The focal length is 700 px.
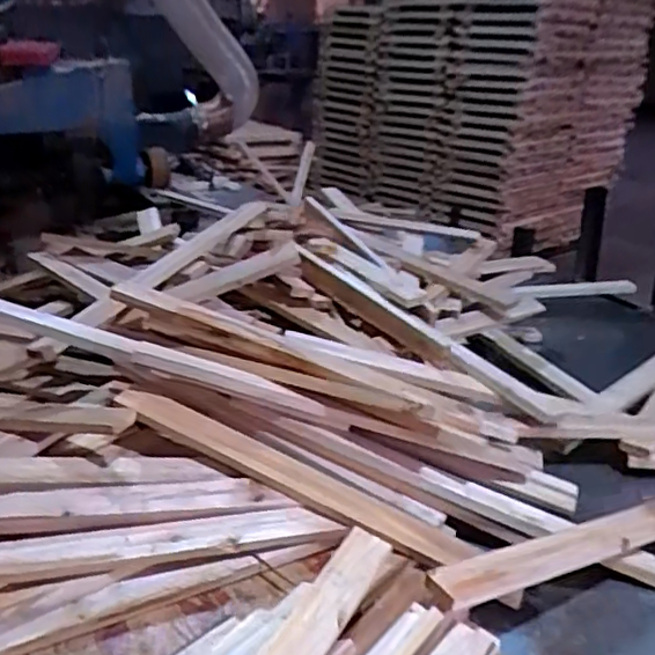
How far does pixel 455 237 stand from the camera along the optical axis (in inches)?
58.22

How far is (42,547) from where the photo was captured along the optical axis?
26.89 inches

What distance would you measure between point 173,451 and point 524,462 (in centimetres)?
44.1

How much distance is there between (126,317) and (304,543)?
416 mm

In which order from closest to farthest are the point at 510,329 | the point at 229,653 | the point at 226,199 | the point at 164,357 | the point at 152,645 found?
the point at 229,653 → the point at 152,645 → the point at 164,357 → the point at 510,329 → the point at 226,199

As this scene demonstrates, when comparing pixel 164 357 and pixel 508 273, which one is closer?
pixel 164 357

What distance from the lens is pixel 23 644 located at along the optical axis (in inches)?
24.90

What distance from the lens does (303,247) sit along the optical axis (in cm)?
116.4

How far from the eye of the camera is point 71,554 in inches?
27.02

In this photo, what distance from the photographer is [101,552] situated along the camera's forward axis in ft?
2.276

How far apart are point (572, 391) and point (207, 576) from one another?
0.660 metres

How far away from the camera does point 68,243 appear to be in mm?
1265

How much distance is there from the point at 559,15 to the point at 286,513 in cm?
228.3

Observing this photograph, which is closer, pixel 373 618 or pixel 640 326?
pixel 373 618

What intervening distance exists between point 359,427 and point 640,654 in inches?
14.41

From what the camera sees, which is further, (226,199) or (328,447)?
(226,199)

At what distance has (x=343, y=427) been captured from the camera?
2.787 ft

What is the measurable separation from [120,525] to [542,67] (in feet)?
8.188

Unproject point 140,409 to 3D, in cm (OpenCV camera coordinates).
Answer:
(-21.4, 9.4, 80.3)

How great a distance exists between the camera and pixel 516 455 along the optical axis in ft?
2.928

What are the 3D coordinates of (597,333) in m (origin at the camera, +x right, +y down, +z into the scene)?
(0.543, 0.013, 1.407)

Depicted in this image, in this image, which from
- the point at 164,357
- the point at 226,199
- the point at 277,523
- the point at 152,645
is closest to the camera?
the point at 152,645

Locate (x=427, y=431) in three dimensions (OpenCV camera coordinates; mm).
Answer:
(117, 121, 818)
